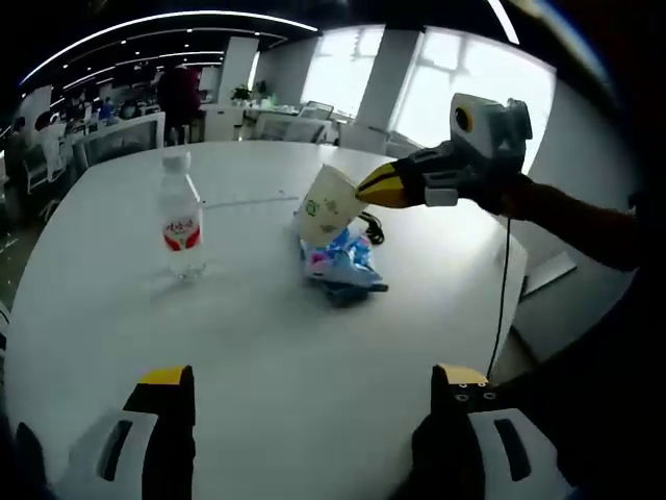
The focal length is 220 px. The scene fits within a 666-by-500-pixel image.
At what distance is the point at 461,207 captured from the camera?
0.771m

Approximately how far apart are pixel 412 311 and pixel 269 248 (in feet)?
0.855

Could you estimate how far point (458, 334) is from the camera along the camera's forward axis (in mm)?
314

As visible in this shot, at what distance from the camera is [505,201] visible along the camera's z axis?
0.576 feet

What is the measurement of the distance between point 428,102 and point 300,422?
3177 millimetres

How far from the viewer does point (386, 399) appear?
0.742 ft

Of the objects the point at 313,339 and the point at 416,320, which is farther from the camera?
the point at 416,320

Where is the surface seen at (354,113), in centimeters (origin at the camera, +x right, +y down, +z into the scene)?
(49.5, -247.0, 298.5)

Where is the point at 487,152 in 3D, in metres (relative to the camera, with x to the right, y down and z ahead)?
(0.141, -0.096, 0.133)

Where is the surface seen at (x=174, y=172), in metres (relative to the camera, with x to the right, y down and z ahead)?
(-0.159, -0.097, 0.180)

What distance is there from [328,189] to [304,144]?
78.6 cm

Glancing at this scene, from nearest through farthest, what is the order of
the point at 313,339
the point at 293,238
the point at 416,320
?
1. the point at 313,339
2. the point at 416,320
3. the point at 293,238

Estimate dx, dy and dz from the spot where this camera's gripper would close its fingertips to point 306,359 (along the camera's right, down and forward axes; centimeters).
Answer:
(-1.9, 6.4, 12.4)

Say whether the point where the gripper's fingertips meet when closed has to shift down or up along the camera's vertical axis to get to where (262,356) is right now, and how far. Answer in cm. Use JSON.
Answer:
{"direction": "down", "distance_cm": 5.9}

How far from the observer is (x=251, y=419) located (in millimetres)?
183

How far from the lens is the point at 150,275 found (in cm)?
27.0

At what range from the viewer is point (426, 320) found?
32.5 centimetres

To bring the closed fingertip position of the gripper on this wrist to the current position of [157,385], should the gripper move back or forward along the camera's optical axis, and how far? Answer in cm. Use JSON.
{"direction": "back", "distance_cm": 5.8}

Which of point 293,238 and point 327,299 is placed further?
point 293,238

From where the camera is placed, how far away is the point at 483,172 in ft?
0.503

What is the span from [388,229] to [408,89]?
3010mm

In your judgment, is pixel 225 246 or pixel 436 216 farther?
pixel 436 216

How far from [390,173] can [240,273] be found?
247 mm

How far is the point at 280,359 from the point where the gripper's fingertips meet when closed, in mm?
141

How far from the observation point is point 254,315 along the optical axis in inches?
10.83

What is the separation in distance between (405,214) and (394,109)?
2.899 meters

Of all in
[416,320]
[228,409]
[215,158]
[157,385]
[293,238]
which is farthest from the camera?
[215,158]
